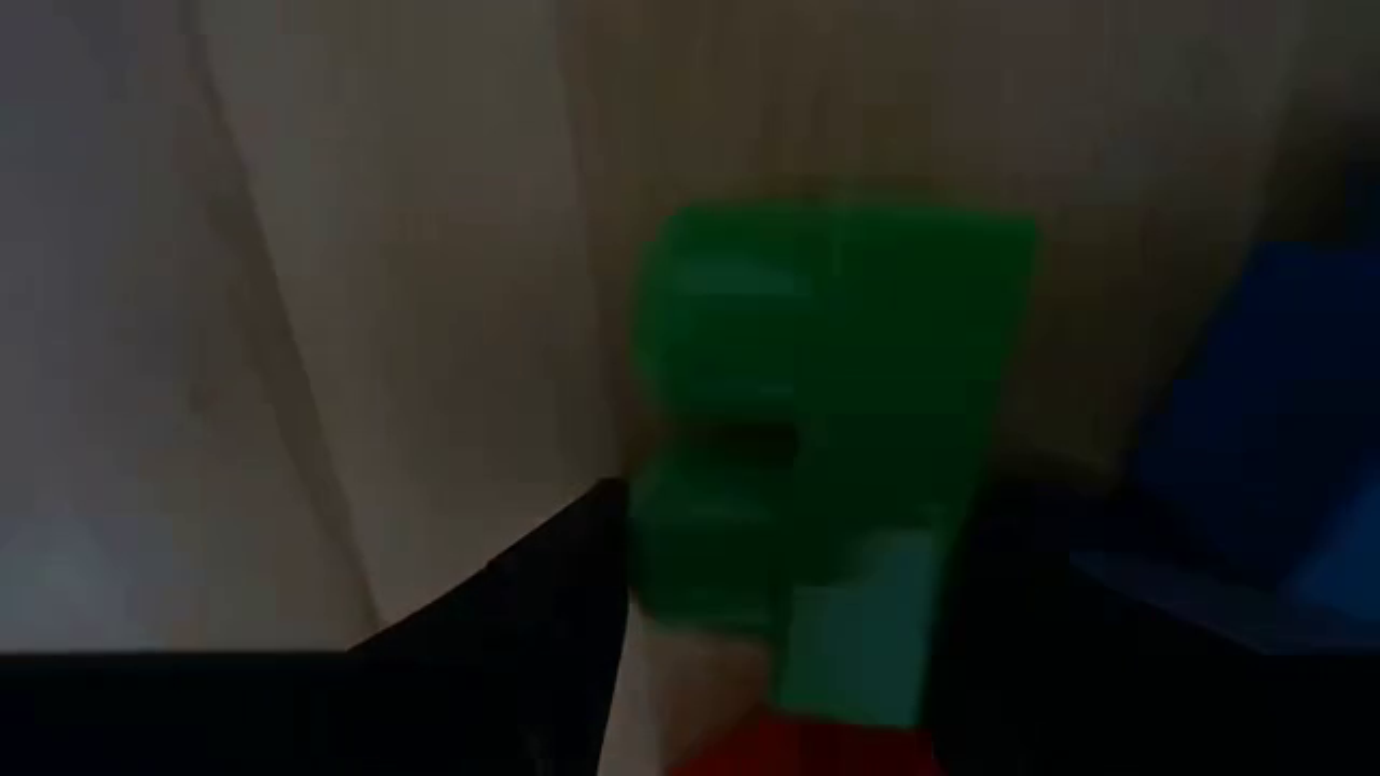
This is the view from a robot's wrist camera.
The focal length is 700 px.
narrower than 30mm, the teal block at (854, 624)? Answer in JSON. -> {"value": true}
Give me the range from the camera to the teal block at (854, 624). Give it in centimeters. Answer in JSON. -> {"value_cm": 8.6}
